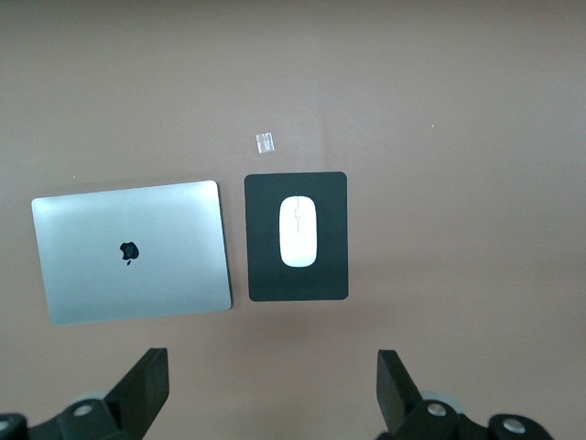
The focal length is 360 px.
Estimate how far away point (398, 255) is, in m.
0.569
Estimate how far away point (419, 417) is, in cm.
10.1
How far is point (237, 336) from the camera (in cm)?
58.9
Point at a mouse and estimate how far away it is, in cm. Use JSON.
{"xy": [298, 219], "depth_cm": 56.4}
